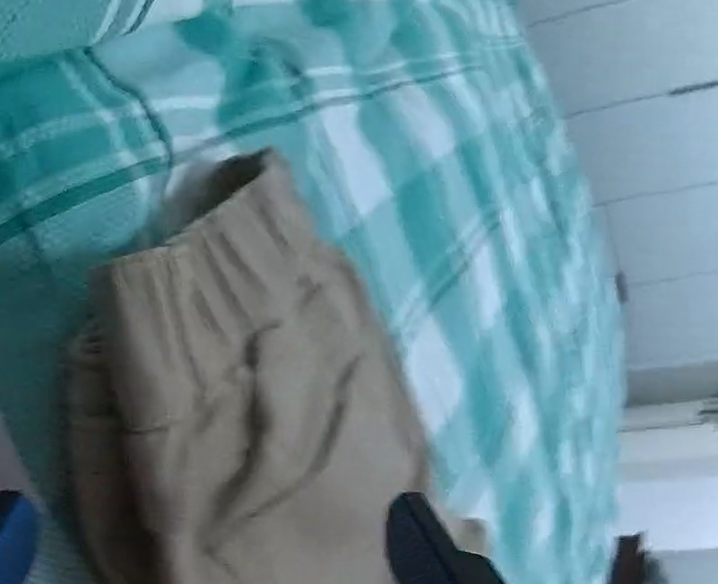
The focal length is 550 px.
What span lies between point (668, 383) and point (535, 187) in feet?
6.826

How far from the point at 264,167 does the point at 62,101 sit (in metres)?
0.090

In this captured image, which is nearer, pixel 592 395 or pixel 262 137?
pixel 262 137

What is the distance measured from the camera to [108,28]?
160mm

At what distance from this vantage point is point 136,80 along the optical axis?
18.4 centimetres

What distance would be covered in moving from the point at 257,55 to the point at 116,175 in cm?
16.9

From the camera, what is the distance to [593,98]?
6.710ft

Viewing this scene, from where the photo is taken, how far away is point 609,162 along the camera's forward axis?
2.132 metres

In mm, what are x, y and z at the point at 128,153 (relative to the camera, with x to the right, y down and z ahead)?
(-74, -48, 170)

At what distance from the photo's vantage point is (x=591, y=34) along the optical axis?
6.312 feet

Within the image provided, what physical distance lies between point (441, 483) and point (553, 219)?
2.538ft

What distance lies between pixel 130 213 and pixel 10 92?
56mm

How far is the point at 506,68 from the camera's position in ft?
3.428

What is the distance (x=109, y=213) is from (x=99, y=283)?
0.029 metres

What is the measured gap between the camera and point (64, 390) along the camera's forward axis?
0.144 m

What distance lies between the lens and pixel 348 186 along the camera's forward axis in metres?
0.355

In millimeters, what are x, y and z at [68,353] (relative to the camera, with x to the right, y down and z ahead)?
(-83, 17, 143)

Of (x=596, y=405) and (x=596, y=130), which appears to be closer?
(x=596, y=405)

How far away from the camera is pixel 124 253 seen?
16.2 centimetres

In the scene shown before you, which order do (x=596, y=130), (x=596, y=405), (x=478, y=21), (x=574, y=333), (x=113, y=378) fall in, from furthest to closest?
(x=596, y=130) > (x=596, y=405) > (x=574, y=333) > (x=478, y=21) > (x=113, y=378)

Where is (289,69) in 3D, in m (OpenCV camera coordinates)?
(-0.036, -0.137, 0.320)

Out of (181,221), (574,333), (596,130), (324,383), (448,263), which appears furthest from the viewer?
(596,130)

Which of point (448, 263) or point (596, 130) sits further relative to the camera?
point (596, 130)
